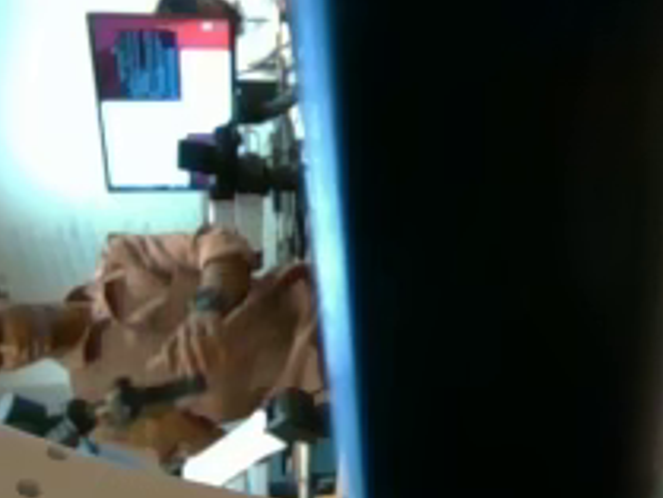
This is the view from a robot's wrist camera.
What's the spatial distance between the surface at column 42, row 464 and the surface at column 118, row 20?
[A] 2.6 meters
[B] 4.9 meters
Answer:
A
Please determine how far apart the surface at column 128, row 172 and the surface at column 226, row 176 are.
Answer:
0.4 meters.
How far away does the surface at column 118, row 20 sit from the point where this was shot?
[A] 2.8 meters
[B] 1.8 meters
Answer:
A
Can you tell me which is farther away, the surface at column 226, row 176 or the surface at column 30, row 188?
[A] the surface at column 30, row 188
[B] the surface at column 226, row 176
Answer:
A
